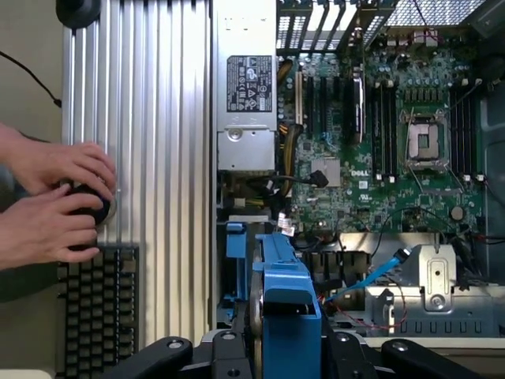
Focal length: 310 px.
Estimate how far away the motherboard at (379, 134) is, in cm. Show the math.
Physical size ≈ 29.0 cm
Opposite edges: (375, 49), (385, 231)
Size in the image = sqrt((385 - 375)^2 + (231 - 49)^2) = 182 px
Distance from the camera = focal length * physical size / size in the image = 310 * 29.0 / 182 = 49.4 cm
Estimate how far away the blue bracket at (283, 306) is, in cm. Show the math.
Physical size ≈ 1.8 cm
Opposite edges: (264, 308), (318, 303)
Size in the image = sqrt((318 - 264)^2 + (308 - 303)^2) = 54 px
Distance from the camera = focal length * physical size / size in the image = 310 * 1.8 / 54 = 10.3 cm
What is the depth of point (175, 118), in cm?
52.3
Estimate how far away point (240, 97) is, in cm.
34.6
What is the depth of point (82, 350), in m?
0.477
